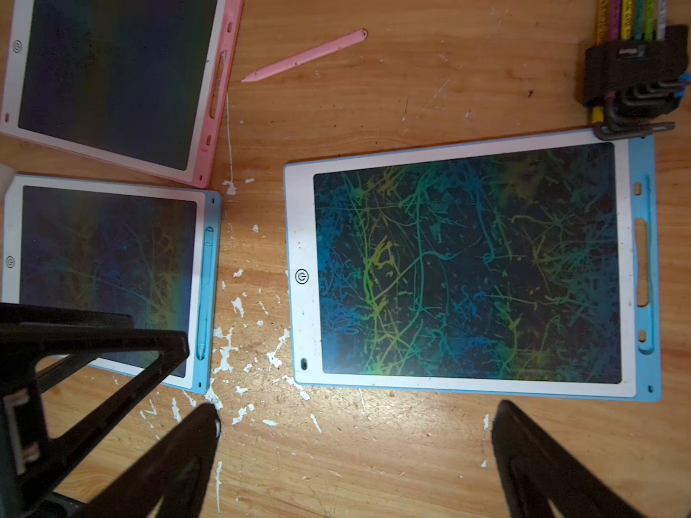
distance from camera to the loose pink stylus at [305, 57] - 10.3 in
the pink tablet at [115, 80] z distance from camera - 12.4 in
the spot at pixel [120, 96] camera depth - 12.4 in
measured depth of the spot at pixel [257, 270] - 11.2 in
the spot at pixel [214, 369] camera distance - 11.8 in
